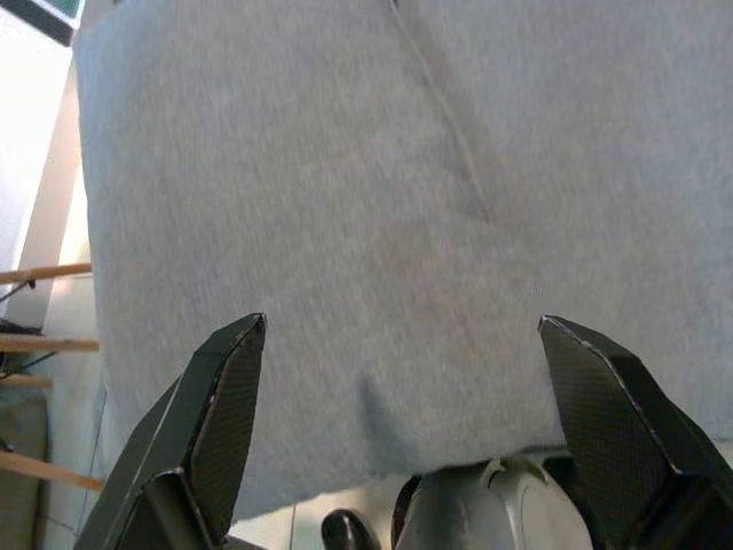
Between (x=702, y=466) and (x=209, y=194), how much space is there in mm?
201

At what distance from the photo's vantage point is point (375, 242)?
18.6cm

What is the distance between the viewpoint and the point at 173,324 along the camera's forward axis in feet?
0.677

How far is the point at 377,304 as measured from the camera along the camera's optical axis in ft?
0.588

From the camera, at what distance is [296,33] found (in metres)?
0.240

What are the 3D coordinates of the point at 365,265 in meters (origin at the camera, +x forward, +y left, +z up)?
(0.184, 0.001, 0.002)

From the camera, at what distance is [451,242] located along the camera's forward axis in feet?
0.606

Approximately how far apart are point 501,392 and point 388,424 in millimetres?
42

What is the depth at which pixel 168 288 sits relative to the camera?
0.210 metres

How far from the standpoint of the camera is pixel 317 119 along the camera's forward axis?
0.700ft

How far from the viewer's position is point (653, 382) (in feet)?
0.261

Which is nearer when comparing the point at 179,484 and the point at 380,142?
the point at 179,484

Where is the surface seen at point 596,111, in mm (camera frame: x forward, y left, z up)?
(210, -103, 72)

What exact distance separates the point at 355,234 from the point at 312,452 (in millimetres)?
88

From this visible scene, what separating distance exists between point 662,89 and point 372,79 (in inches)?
5.15

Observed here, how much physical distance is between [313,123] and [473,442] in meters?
0.151

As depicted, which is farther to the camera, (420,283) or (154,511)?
(420,283)

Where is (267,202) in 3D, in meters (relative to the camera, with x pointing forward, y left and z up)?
(0.203, 0.044, 0.030)

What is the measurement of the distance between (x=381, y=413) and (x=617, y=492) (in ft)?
0.330

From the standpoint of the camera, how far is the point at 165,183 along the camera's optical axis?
22.4 centimetres
